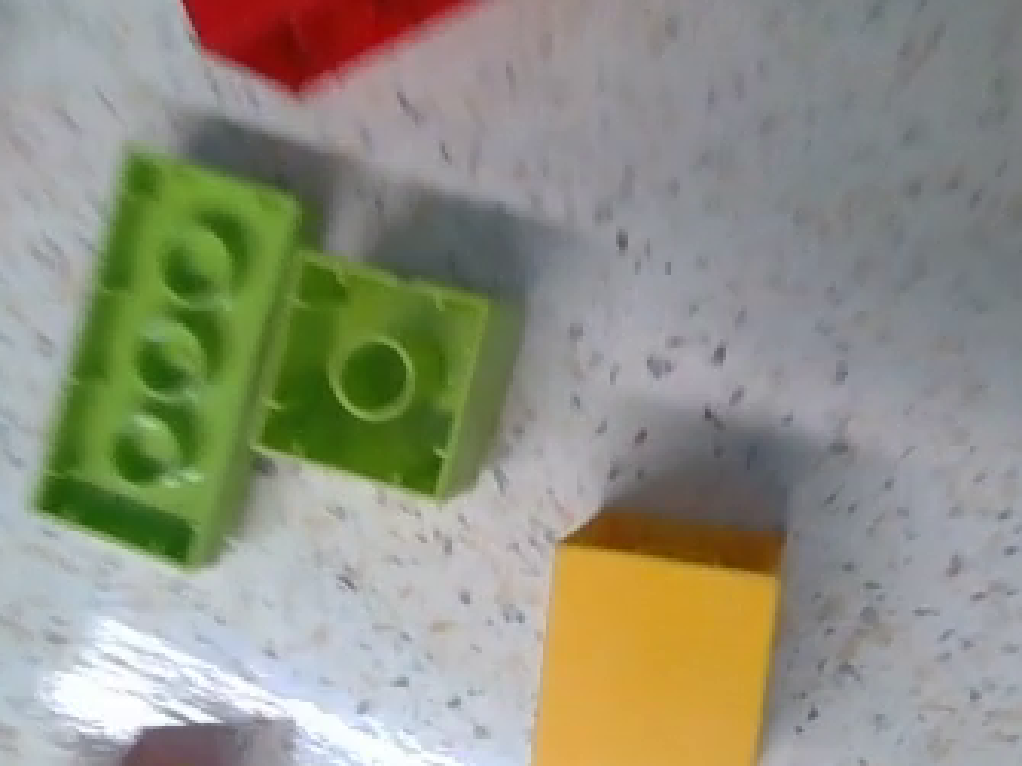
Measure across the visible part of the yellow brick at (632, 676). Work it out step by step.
Actual size ~ 3.2 cm
Edges: (541, 663), (768, 696)
Size in the image = sqrt((768 - 541)**2 + (696 - 663)**2) = 229 px
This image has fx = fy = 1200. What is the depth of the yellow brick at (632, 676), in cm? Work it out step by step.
Depth = focal length * actual size / size in the image = 1200 * 3.2 / 229 = 16.8 cm
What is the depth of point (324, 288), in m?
0.18
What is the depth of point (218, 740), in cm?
21.0
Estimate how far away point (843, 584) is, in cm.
19.3
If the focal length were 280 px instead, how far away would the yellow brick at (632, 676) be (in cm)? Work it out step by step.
Depth = focal length * actual size / size in the image = 280 * 3.2 / 229 = 3.9 cm
